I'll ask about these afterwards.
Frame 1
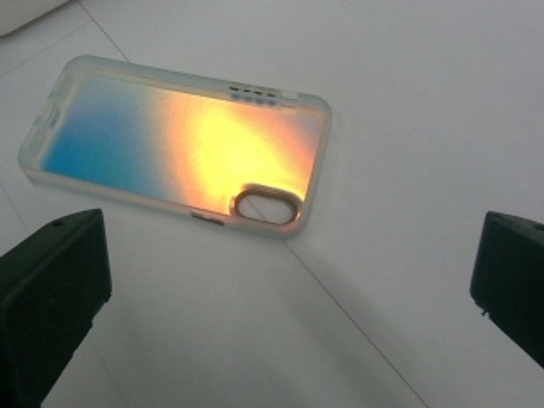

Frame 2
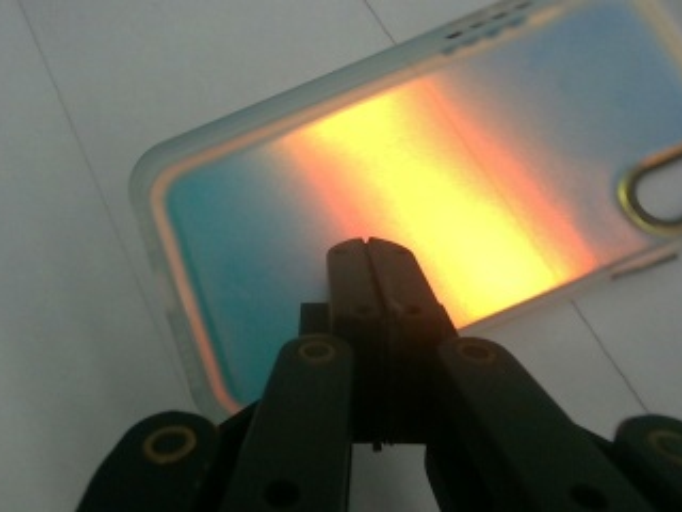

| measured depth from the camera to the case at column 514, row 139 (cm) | 12 |
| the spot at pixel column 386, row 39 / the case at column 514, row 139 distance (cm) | 4 |
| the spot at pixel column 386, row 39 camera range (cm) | 13 |
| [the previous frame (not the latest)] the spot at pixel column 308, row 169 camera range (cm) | 18 |
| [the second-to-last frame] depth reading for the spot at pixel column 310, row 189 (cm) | 18 |
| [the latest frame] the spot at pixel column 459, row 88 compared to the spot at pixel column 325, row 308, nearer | spot at pixel column 325, row 308 |
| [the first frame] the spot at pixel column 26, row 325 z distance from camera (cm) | 6 |
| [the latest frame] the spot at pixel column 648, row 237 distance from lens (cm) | 11 |
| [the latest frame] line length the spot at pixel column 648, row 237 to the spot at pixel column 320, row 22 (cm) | 10 |
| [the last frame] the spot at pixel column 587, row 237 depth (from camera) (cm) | 11 |
